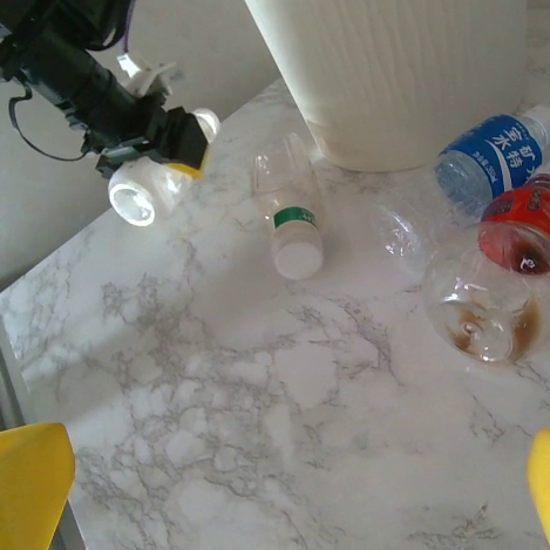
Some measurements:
Q: Numbering the items starting from the image's right edge, which gets number 1, the blue-labelled bottle at x=491, y=160 or the white cap at x=296, y=239?
Options: the white cap | the blue-labelled bottle
A: the blue-labelled bottle
Q: A sideways reach starts at the white cap at x=296, y=239 and ends at the blue-labelled bottle at x=491, y=160. Which image direction is that, left or right?
Options: right | left
A: right
